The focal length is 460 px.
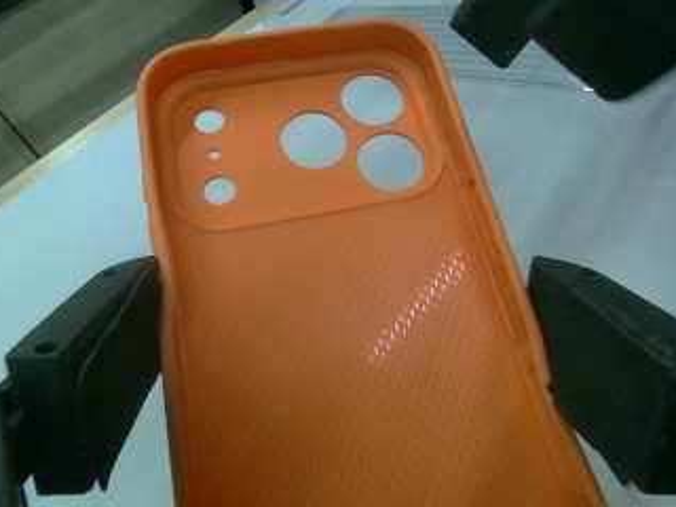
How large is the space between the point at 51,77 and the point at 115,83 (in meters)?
0.19

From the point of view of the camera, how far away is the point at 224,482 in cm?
8.1

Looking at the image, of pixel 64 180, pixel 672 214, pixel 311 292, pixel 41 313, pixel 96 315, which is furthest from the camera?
pixel 64 180

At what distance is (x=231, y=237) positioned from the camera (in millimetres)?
97

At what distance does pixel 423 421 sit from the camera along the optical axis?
0.09 metres

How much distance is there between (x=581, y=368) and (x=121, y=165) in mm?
335

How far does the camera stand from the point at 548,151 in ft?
0.73

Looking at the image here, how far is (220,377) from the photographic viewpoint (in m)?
0.09

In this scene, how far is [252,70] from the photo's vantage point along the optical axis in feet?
0.36

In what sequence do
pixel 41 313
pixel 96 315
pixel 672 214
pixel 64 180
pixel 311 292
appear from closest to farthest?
pixel 96 315 < pixel 311 292 < pixel 672 214 < pixel 41 313 < pixel 64 180

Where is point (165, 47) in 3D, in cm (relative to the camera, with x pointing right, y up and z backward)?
(-58.7, 70.1, -150.9)

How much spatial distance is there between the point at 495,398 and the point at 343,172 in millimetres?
57

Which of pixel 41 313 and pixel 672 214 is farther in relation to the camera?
pixel 41 313

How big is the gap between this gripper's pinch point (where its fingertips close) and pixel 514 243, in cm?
10.6

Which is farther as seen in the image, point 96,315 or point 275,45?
point 275,45

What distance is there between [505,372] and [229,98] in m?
0.09

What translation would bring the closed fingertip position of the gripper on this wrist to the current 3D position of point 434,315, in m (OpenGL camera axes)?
(0.020, -0.005, 0.019)

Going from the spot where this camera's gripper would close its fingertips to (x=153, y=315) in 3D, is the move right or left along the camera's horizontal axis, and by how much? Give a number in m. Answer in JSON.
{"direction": "left", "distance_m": 0.034}

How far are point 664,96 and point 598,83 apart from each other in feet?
0.59

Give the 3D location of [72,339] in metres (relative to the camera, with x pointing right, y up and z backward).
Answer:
(-0.037, -0.012, -0.060)

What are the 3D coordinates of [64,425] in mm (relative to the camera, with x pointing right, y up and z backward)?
(-36, -23, -57)

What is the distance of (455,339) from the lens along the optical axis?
9.4cm

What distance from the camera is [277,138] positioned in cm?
10.6

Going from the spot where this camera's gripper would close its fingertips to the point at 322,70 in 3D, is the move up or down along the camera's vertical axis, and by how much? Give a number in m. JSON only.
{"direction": "up", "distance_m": 0.053}

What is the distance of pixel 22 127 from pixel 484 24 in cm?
149.4

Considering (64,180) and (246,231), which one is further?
(64,180)

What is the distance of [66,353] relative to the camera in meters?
0.06
